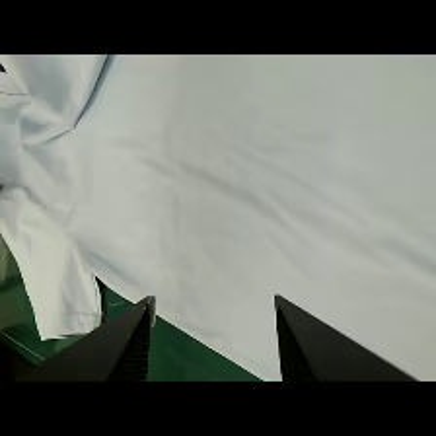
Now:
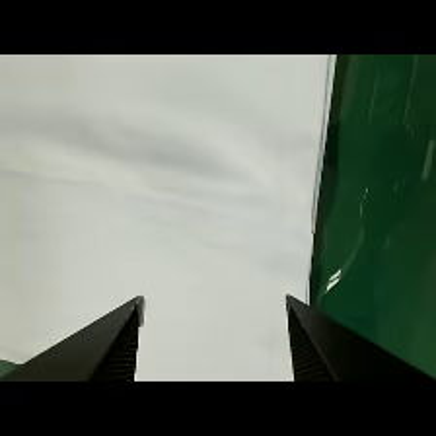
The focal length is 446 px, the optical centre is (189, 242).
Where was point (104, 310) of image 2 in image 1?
[260, 333]
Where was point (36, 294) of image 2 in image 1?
[198, 304]
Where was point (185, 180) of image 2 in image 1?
[375, 215]
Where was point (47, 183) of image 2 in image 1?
[231, 202]
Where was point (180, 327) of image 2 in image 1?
hidden
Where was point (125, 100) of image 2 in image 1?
[325, 131]
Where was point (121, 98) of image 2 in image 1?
[322, 129]
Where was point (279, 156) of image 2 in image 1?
out of view
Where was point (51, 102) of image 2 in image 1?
[252, 128]
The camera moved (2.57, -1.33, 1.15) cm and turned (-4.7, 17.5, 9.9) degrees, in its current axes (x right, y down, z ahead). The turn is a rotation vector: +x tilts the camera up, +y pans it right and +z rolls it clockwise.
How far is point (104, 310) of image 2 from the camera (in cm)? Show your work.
In image 1: (260, 333)
Lens distortion: small
Without the rotation = (260, 333) rotated by (4.7, -17.5, -9.9) degrees = (135, 293)
Shift in x = 135 - 104 = 31 px
Pixels from centre = 135 - 189 = -54 px
Depth = (focal length * move right - pixels from centre * move ahead) / shift = (446 * 2.57 - (-54) * 1.15) / 31 = (1146.22 - (-62.1)) / 31 = 1208.32 / 31 = 39.0 cm
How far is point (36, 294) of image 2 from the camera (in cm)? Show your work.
In image 1: (198, 304)
Lens distortion: small
Without the rotation = (198, 304) rotated by (4.7, -17.5, -9.9) degrees = (67, 278)
Shift in x = 67 - 36 = 31 px
Pixels from centre = 67 - 189 = -122 px
Depth = (focal length * move right - pixels from centre * move ahead) / shift = (446 * 2.57 - (-122) * 1.15) / 31 = (1146.22 - (-140.3)) / 31 = 1286.52 / 31 = 41.5 cm
